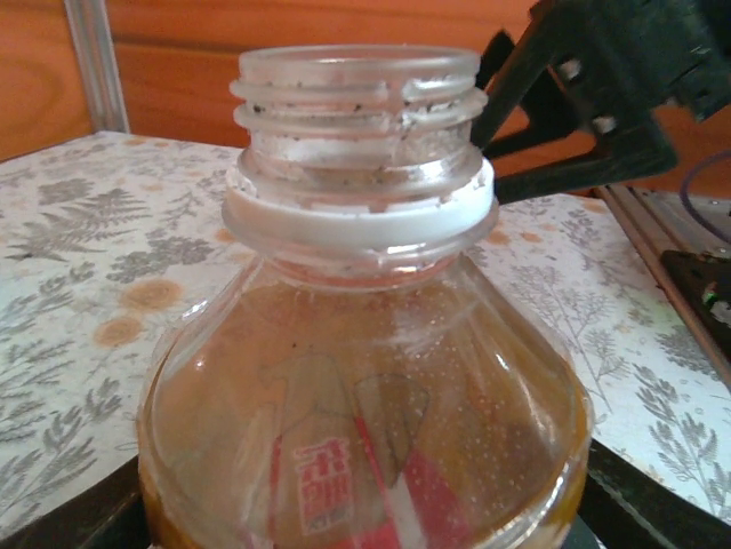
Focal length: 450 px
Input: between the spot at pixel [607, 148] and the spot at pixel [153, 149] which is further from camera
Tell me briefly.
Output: The spot at pixel [153, 149] is more distant.
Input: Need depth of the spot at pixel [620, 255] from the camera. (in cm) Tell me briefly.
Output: It's about 42.4 centimetres away.
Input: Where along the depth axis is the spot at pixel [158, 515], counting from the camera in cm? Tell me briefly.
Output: 6.4 centimetres.
